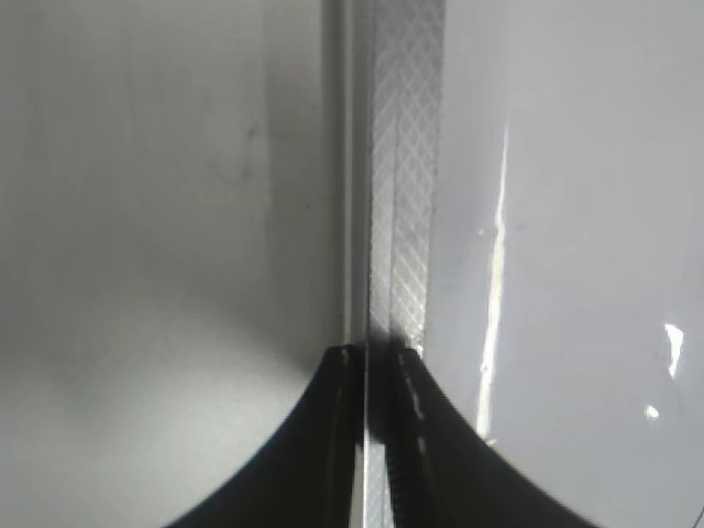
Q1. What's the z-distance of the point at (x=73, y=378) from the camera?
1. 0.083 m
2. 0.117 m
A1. 2. 0.117 m

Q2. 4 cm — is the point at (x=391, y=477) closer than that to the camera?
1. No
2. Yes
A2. 1. No

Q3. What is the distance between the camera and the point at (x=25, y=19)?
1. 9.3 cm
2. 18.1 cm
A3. 1. 9.3 cm

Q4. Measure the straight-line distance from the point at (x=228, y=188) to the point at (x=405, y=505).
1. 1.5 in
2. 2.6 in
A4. 2. 2.6 in

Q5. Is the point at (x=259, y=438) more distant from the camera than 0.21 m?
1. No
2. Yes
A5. 1. No

